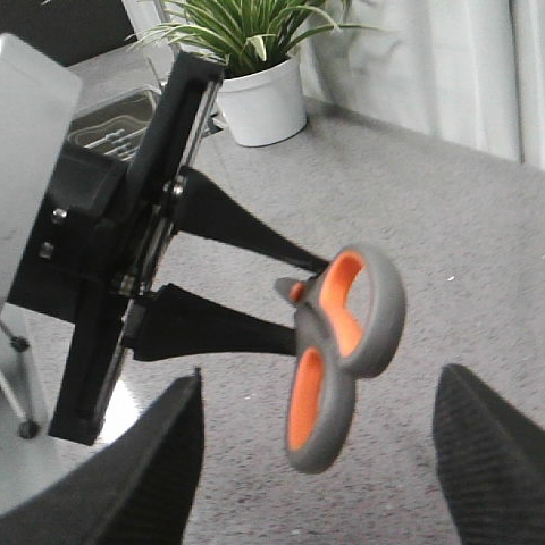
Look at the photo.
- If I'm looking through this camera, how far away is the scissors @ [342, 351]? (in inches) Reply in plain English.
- It's 6.8 inches away.
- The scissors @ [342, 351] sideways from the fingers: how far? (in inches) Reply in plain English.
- Approximately 0.3 inches right.
